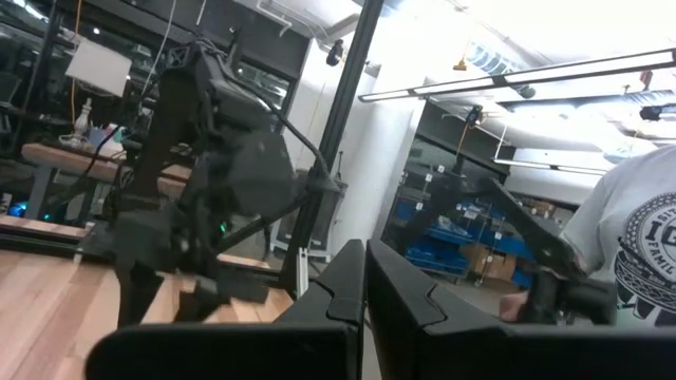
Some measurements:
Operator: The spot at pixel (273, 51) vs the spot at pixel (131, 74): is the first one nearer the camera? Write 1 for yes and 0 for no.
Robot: 0
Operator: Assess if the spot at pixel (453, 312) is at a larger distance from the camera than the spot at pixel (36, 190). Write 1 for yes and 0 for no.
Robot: 0
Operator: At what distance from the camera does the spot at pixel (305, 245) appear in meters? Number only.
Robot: 0.80
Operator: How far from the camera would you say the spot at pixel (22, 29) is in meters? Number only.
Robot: 3.42
